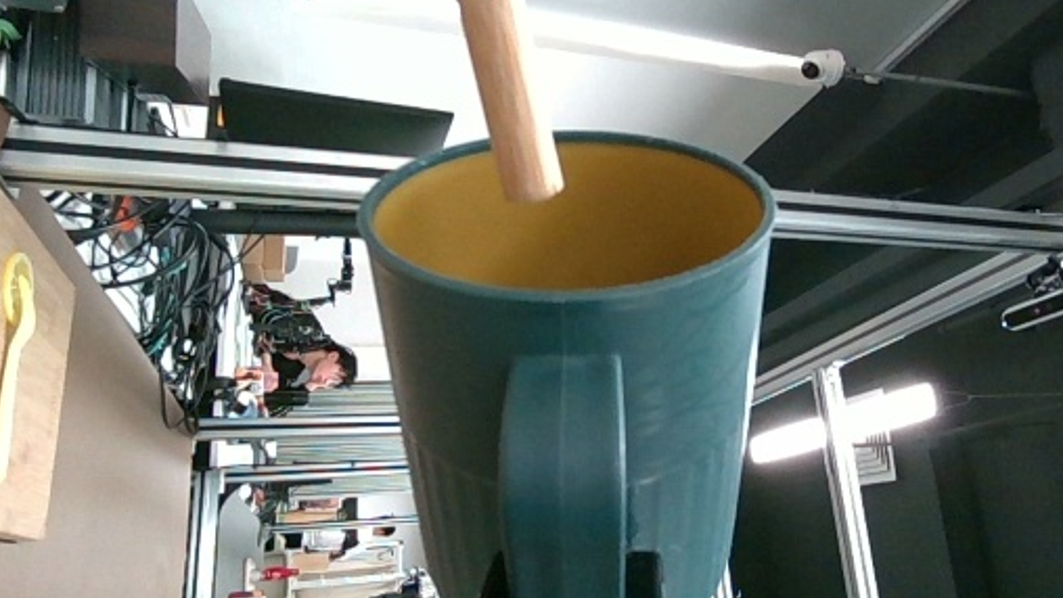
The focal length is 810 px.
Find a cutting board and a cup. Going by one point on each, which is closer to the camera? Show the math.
Cutting board: at (7, 511), depth ≈ 63.3 cm
Cup: at (574, 331), depth ≈ 11.6 cm
Depths: 11.6 < 63.3
Closer to the camera: cup
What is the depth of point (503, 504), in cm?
11.0
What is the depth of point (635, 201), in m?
0.173
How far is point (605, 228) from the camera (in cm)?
17.6
